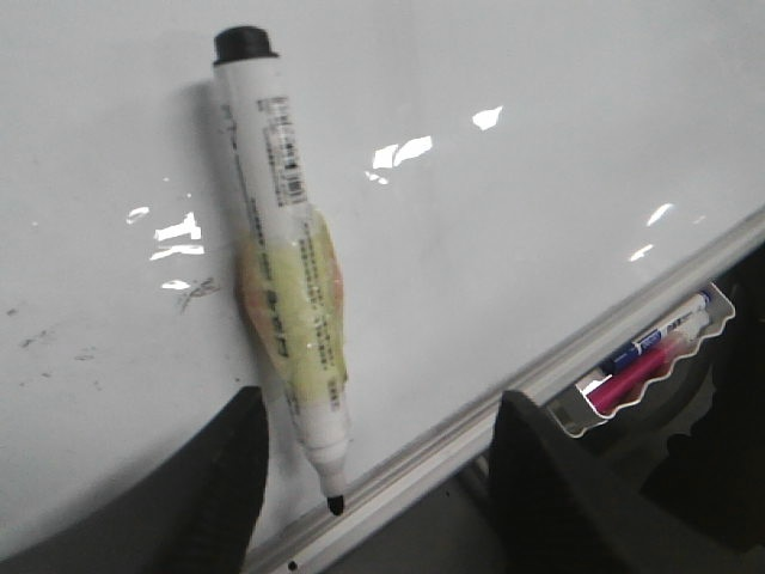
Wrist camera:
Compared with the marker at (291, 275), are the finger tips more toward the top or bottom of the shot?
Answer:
bottom
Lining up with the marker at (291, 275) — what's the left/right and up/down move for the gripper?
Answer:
left by 0.022 m; up by 0.018 m
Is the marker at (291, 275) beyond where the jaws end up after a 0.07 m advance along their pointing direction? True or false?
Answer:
false
